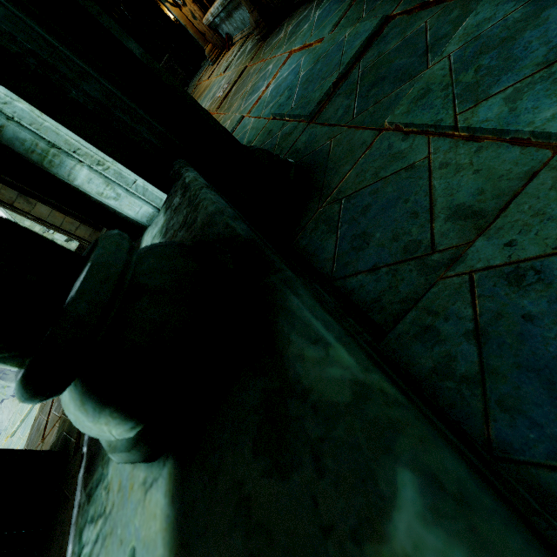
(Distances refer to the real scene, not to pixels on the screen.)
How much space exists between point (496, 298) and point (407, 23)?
229 centimetres

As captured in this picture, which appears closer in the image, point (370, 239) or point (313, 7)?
point (370, 239)

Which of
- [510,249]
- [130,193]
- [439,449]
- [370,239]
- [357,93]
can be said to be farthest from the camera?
[357,93]

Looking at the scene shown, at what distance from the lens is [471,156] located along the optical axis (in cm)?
120

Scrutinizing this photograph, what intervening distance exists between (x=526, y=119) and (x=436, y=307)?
81cm

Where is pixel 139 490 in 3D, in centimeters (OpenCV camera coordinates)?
(-22, 34, 45)

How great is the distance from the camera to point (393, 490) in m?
0.22

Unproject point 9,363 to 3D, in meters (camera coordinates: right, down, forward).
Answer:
(-0.37, 0.12, 0.38)

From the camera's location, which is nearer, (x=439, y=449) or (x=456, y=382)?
(x=439, y=449)

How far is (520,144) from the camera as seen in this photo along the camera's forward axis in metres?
1.08

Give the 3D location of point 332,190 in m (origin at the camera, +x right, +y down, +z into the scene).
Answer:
(0.34, -0.56, 1.76)

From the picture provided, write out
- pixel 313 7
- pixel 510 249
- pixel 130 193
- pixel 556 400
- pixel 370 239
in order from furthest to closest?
pixel 313 7 > pixel 370 239 > pixel 130 193 > pixel 510 249 > pixel 556 400

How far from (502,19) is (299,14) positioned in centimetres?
395

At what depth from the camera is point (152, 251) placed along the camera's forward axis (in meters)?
0.48

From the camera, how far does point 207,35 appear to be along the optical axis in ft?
25.1

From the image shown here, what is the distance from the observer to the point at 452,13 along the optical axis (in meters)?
1.75

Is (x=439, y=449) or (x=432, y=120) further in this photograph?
(x=432, y=120)

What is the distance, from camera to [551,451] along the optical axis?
2.19ft

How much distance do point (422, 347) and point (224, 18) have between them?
351 inches

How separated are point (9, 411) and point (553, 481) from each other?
6725 centimetres

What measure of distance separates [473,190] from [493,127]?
11.1 inches

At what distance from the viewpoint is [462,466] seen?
24 cm

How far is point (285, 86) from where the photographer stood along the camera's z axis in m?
3.29
